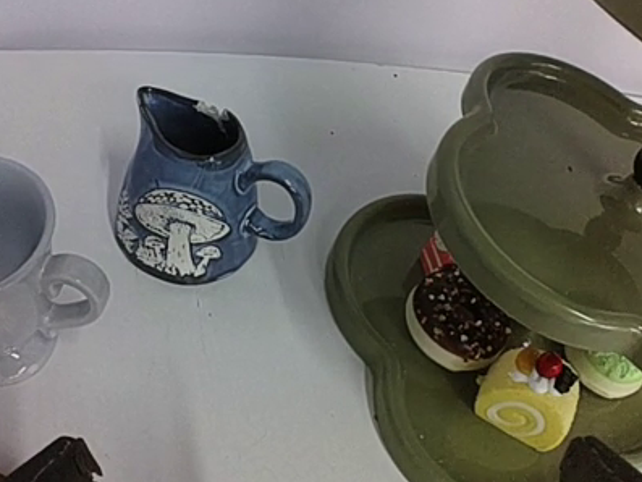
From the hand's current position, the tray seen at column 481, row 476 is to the right.
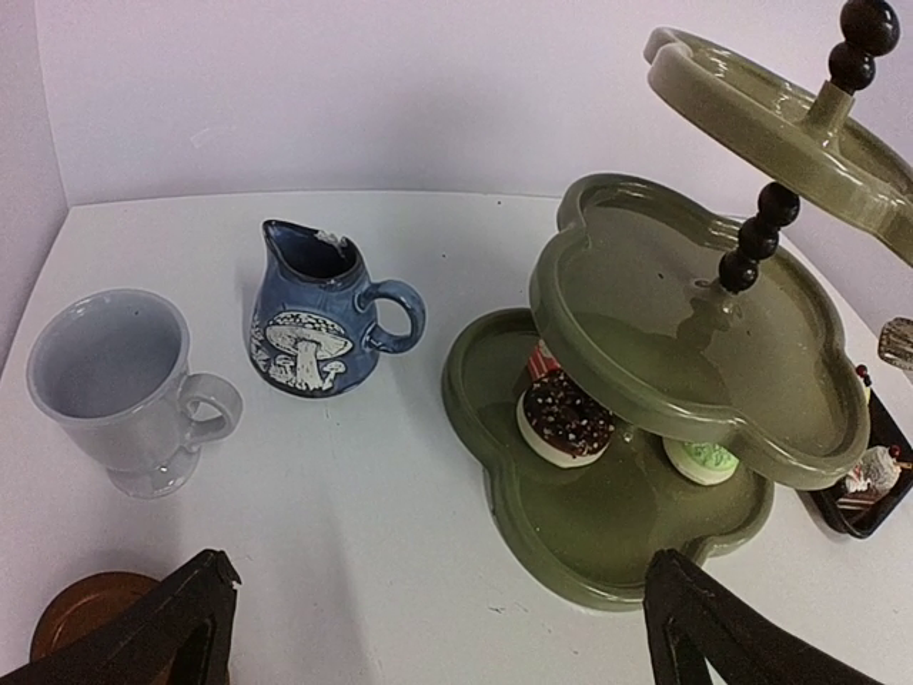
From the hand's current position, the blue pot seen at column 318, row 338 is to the left.
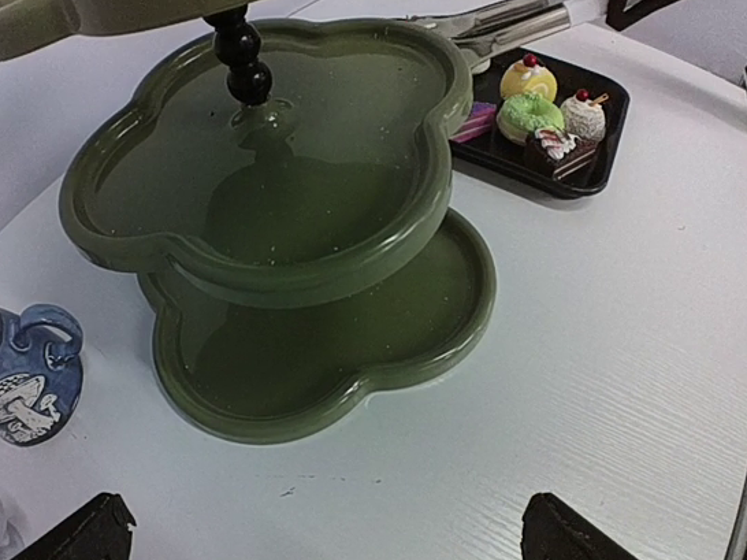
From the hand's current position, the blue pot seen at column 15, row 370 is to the left.
